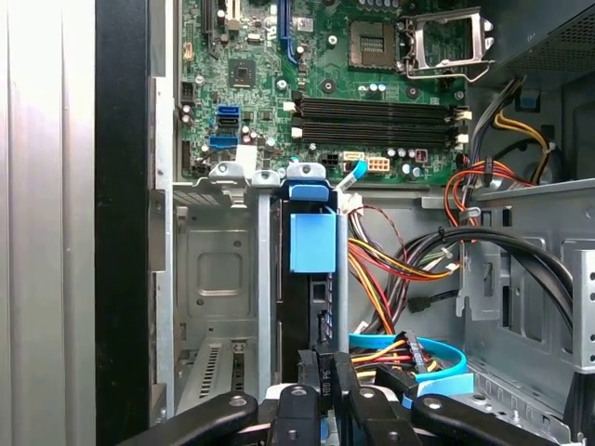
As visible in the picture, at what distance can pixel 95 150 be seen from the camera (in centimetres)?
13.3

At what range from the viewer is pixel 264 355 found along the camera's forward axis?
0.530ft

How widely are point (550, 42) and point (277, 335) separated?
274 millimetres

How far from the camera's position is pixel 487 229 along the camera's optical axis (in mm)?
259

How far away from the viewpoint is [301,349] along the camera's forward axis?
0.164 meters

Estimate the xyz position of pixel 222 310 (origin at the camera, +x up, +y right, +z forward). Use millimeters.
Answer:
(-69, -62, 306)

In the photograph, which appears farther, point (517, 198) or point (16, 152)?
point (16, 152)

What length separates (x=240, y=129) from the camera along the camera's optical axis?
11.49 inches

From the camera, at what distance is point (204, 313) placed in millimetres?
304

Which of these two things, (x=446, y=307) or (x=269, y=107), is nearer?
(x=269, y=107)

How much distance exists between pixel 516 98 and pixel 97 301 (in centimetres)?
37.5

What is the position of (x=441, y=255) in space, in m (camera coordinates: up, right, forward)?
(-0.023, 0.120, 0.306)

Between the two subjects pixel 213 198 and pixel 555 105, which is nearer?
pixel 213 198

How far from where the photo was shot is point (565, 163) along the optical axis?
33.8cm

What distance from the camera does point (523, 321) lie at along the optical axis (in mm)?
314

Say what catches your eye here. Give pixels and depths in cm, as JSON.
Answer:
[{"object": "motherboard", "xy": [325, 93], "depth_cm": 30.4}, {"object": "disk", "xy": [314, 307], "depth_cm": 16.6}]

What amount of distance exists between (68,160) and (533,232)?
0.354 metres

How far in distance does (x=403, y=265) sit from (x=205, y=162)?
168 mm
